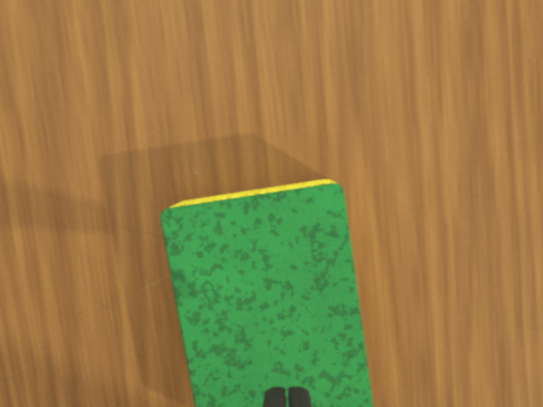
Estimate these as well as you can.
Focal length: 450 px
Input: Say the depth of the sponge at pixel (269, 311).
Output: 171mm
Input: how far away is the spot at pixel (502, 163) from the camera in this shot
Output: 196mm
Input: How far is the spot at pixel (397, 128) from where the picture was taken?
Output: 195mm
